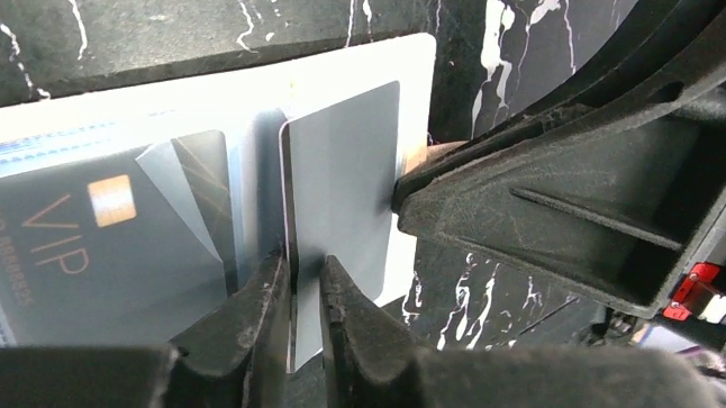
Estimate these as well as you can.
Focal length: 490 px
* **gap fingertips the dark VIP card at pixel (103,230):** 6.0cm
